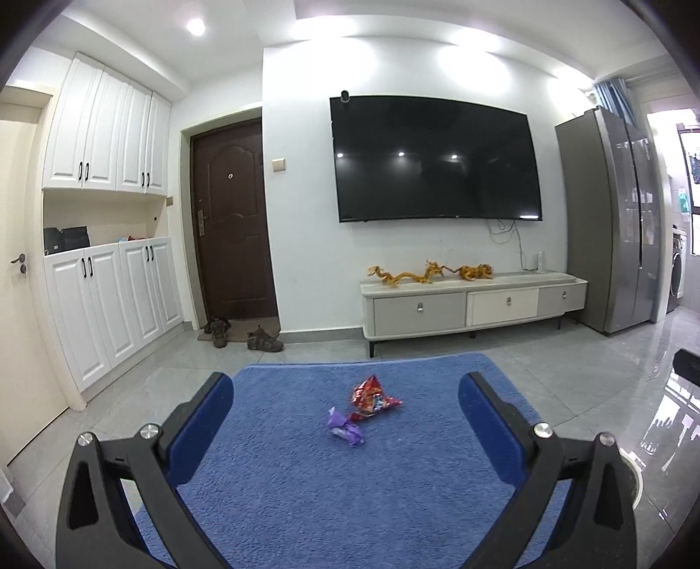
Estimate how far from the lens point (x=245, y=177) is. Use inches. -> About 88.3 inches from the camera.
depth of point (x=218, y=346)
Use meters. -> Roughly 1.932 meters from the viewpoint.
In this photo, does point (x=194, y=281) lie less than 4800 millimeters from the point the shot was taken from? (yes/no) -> yes
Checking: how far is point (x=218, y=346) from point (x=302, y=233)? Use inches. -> That's roughly 43.6 inches.
